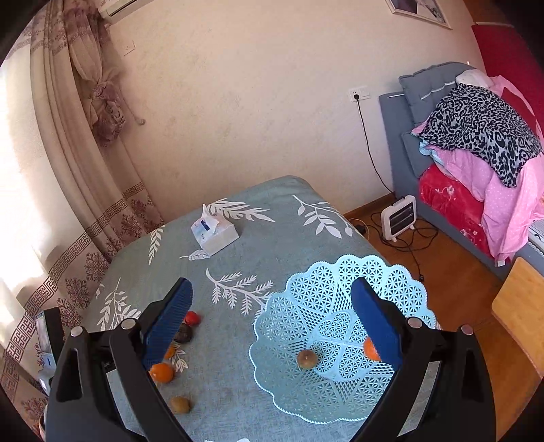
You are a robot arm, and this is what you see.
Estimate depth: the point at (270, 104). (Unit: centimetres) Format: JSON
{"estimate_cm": 109.0}

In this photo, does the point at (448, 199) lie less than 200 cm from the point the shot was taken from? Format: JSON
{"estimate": true}

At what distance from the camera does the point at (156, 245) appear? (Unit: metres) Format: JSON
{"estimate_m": 0.611}

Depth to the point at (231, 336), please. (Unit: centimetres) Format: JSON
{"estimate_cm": 29.4}

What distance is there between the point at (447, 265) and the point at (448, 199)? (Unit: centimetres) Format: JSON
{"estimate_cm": 39.0}

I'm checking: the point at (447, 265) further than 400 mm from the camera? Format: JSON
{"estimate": true}

